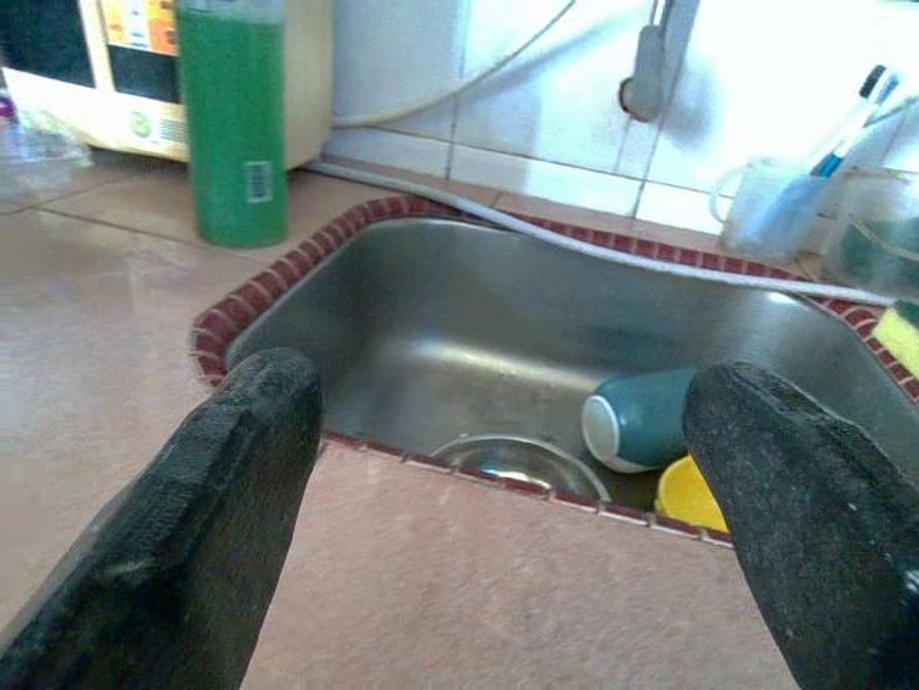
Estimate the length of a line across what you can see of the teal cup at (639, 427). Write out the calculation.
Actual size ≈ 8.2 cm
Edge pixels: (636, 373), (643, 471)
Size in the image = √((643 − 636)² + (471 − 373)²) = 98 px
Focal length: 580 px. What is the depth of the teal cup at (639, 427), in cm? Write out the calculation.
Depth = focal length × actual size / size in the image = 580 × 8.2 / 98 = 48.5 cm
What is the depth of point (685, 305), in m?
0.508
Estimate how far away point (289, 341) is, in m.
0.363
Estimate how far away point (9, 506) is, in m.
0.187
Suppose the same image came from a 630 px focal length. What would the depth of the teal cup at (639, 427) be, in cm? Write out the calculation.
Depth = focal length × actual size / size in the image = 630 × 8.2 / 98 = 52.7 cm
